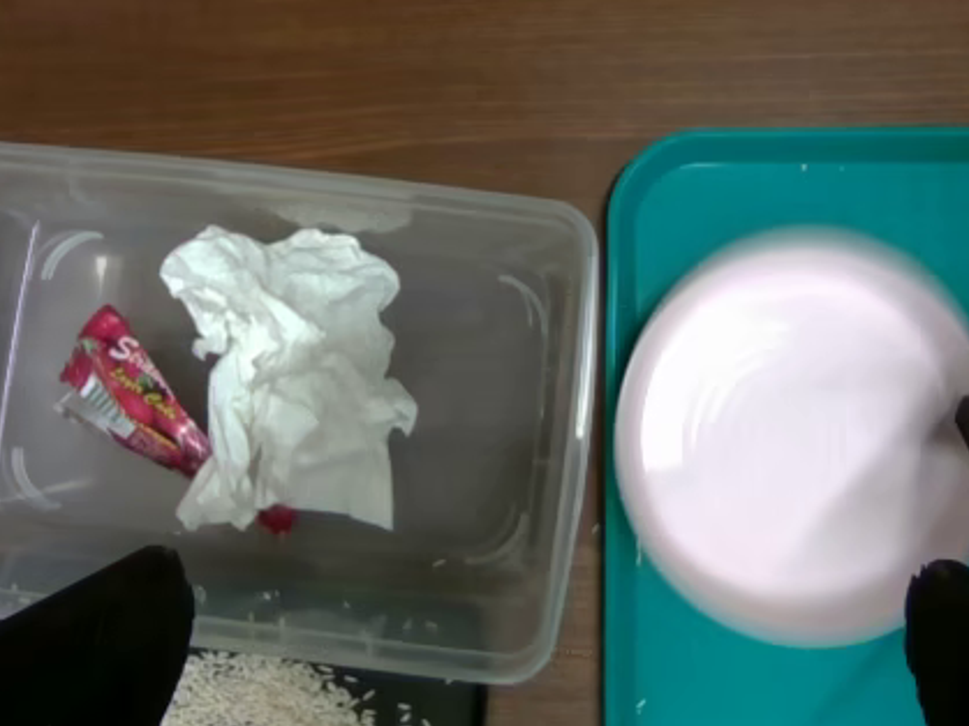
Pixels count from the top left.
What's the distance to the red wrapper from the camera position? In inches, please.
Answer:
13.9
Are my finger tips less than 20 inches off from the tissue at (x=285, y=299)? (Y/N)
Answer:
Y
What direction, left or right, puts the gripper in line with the red wrapper?
Answer:
left
